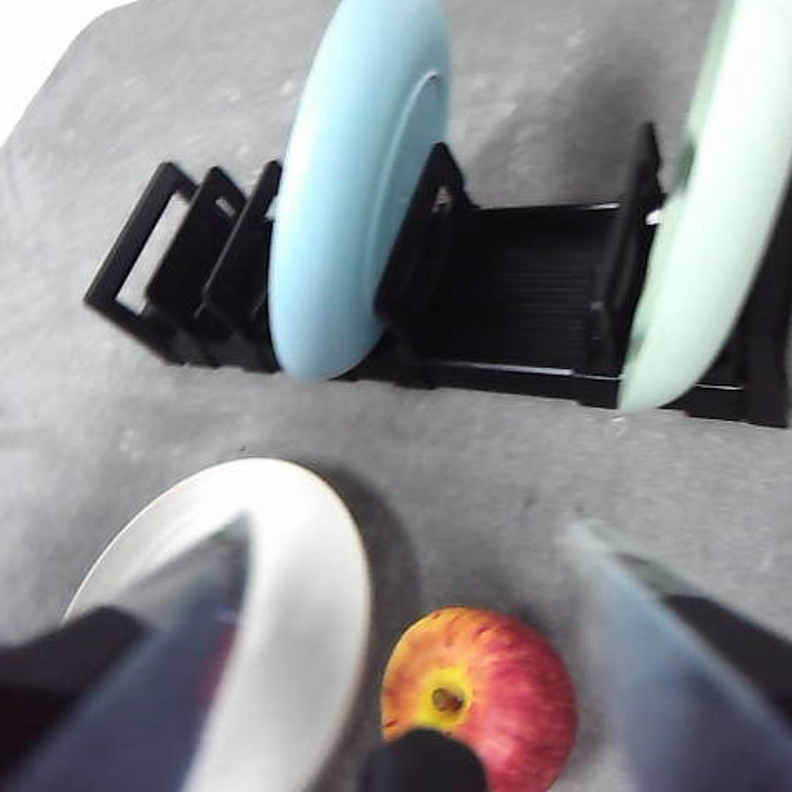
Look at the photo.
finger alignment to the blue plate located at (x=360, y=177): Left: 2.0 cm, up: 4.4 cm.
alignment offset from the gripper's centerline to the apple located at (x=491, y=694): Right: 2.8 cm, down: 12.1 cm.
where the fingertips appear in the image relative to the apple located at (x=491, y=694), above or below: Above.
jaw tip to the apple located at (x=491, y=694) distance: 15.3 cm.
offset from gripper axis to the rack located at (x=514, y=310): Right: 5.8 cm, down: 3.6 cm.
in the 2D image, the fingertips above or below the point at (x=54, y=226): Below.
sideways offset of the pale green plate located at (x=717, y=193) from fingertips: Right: 8.5 cm.
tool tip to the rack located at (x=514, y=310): 29.7 cm.
